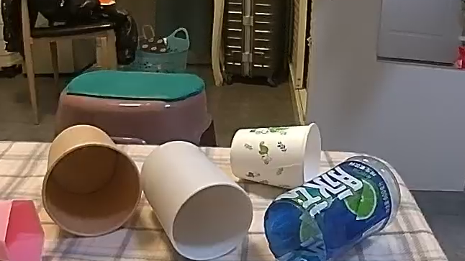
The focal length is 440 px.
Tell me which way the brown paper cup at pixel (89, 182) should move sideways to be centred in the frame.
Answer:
Right.
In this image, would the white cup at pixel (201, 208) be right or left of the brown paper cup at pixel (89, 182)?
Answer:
Right.
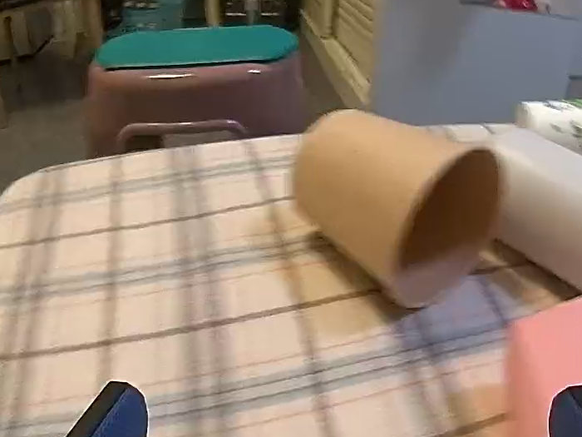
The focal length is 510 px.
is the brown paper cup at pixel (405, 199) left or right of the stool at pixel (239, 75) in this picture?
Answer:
Right.
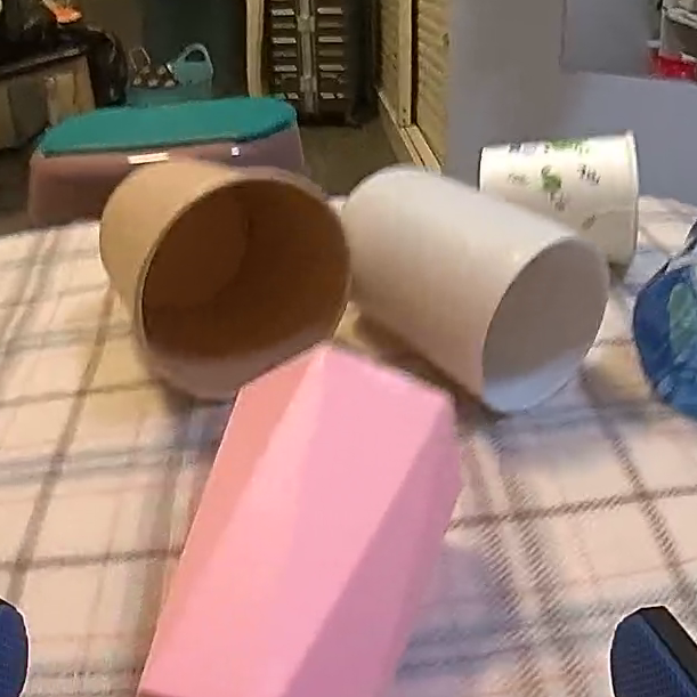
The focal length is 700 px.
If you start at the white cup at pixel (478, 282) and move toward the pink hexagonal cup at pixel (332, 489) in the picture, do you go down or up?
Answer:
Down.
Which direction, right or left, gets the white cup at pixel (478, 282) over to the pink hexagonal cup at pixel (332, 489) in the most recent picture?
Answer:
Left.
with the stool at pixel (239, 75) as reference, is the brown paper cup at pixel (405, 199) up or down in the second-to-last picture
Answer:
Down.
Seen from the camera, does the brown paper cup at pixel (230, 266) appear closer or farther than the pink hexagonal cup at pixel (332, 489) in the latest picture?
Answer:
Farther.
